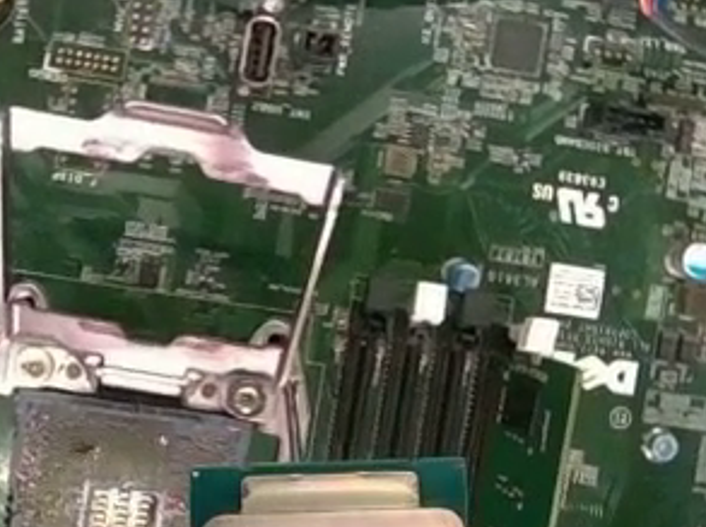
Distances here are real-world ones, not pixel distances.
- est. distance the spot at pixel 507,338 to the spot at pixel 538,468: 3.0 centimetres
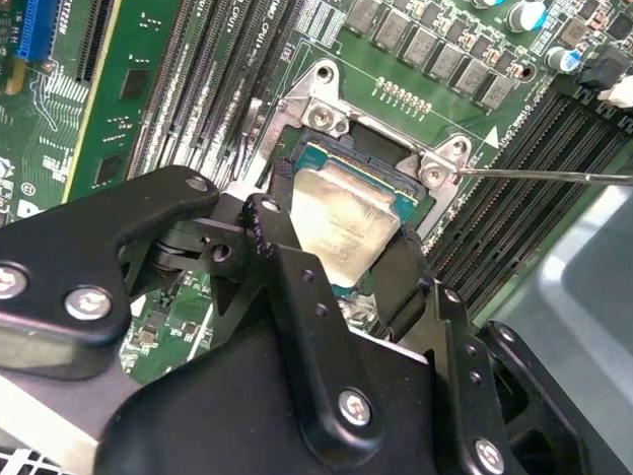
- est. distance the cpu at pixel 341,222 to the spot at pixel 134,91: 7.9 centimetres
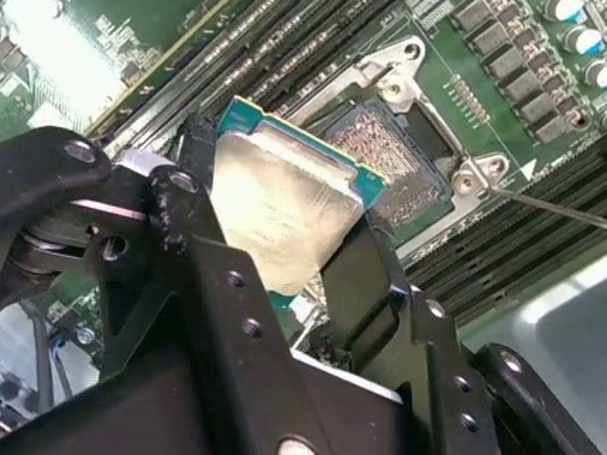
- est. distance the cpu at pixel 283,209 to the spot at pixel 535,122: 11.5 centimetres
